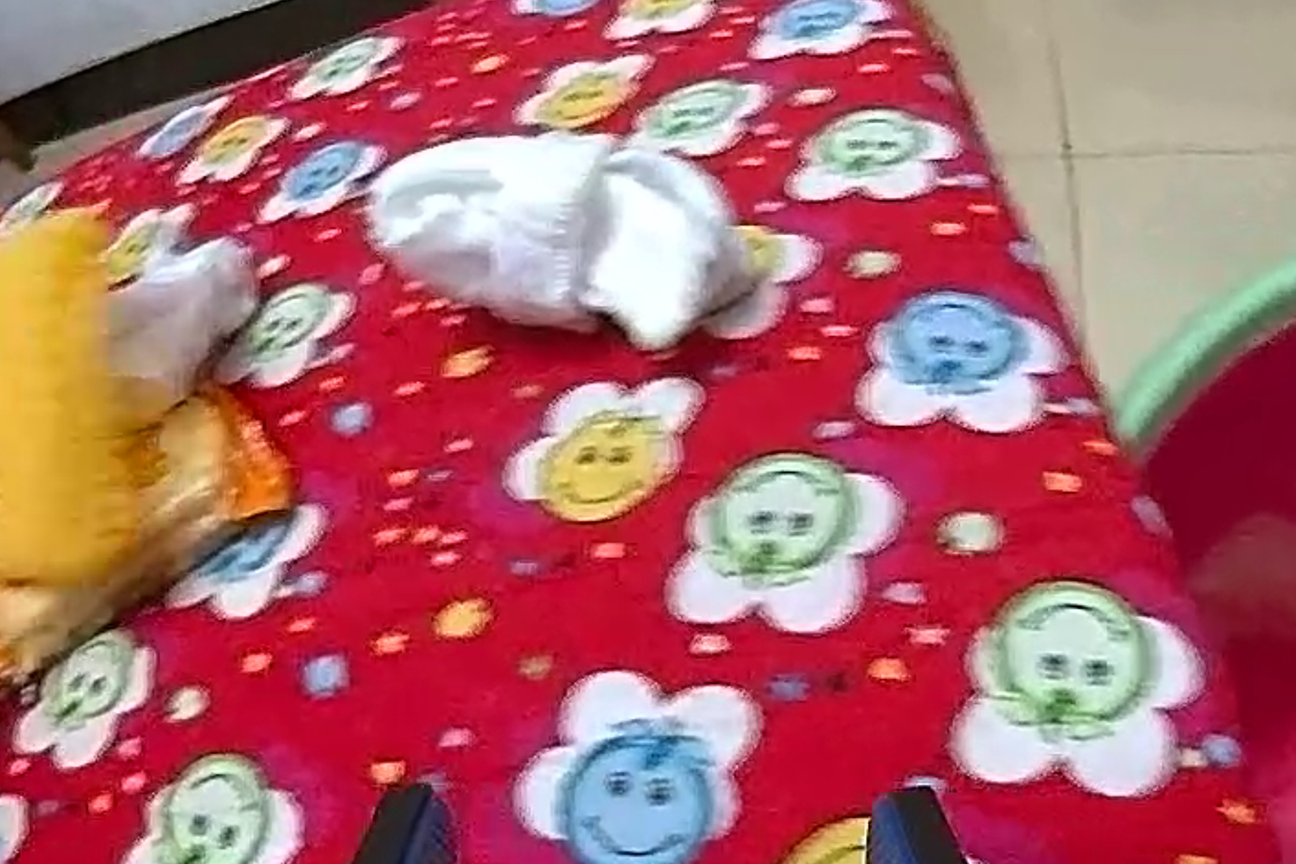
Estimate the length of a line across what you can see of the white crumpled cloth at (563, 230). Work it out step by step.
True size ≈ 4.1 cm
Opposite edges: (544, 325), (582, 136)
Size in the image = √((582 − 544)² + (325 − 136)²) = 193 px
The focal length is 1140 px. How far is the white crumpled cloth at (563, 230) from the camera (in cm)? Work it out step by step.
Depth = focal length × true size / size in the image = 1140 × 4.1 / 193 = 24.2 cm
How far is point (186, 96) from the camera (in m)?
1.818
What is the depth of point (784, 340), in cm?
23.1
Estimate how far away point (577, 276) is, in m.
0.232
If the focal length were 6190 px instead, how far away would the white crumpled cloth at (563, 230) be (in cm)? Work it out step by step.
Depth = focal length × true size / size in the image = 6190 × 4.1 / 193 = 131.5 cm
